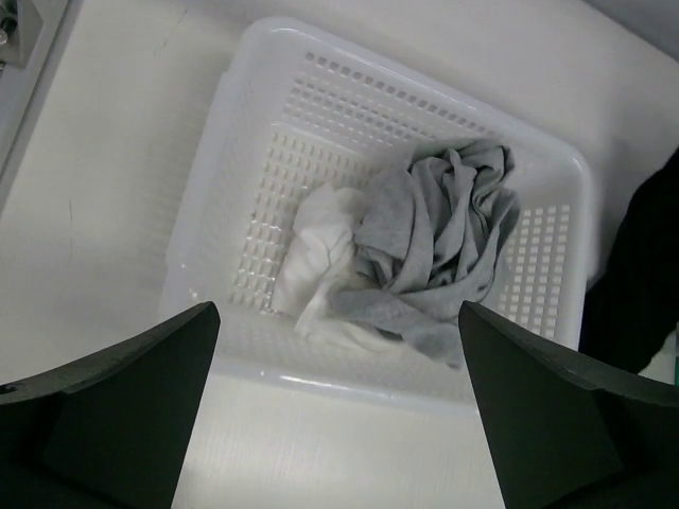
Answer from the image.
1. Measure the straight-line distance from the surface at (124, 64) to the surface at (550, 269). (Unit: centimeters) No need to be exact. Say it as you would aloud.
Forty-four centimetres.
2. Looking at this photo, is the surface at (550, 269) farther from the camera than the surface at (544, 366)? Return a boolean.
True
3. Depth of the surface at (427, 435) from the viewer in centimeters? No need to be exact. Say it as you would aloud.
Forty-three centimetres.
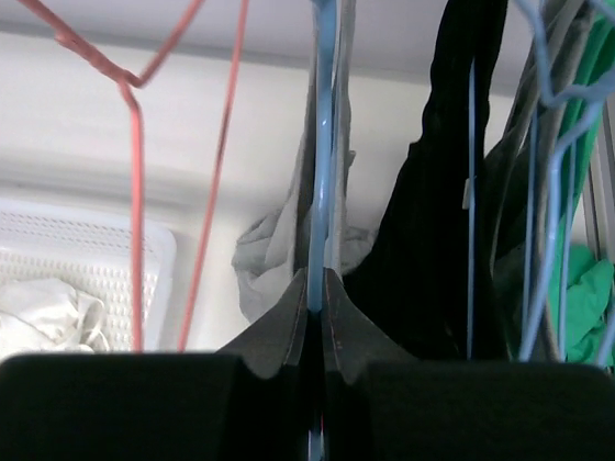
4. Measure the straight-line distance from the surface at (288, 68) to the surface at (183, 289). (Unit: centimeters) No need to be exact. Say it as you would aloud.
Thirty-seven centimetres.
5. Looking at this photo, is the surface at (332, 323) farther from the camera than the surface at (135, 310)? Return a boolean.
False
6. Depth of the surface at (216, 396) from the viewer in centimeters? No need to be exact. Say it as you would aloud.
Three centimetres.
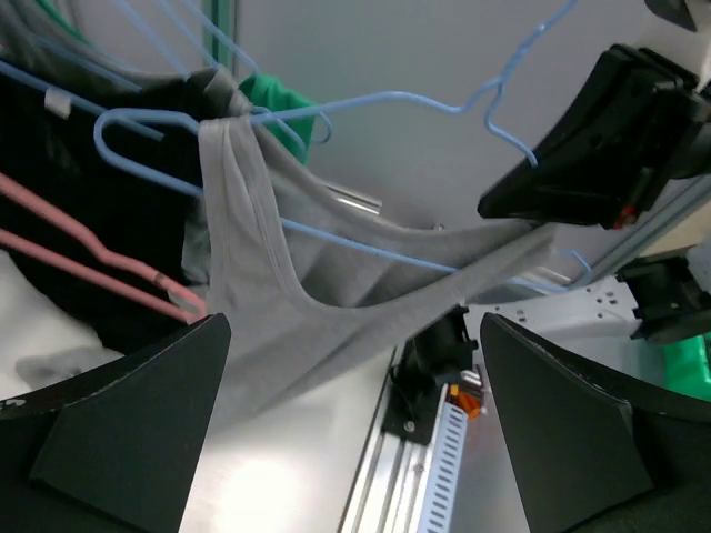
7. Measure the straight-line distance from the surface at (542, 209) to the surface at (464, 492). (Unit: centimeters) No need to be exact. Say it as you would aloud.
Forty-two centimetres.
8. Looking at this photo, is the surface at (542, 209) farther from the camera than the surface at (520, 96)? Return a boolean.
False
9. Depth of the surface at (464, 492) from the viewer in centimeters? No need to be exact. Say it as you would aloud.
Fifty-seven centimetres.
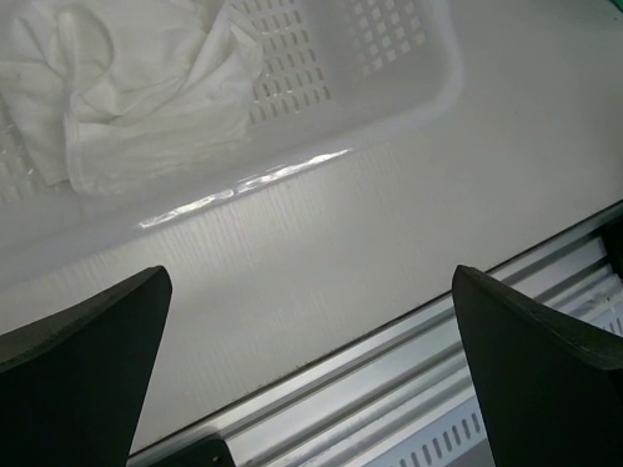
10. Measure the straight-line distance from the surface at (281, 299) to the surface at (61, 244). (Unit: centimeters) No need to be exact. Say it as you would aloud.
Eighteen centimetres.
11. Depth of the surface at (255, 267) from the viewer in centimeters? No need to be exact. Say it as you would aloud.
Thirty-six centimetres.
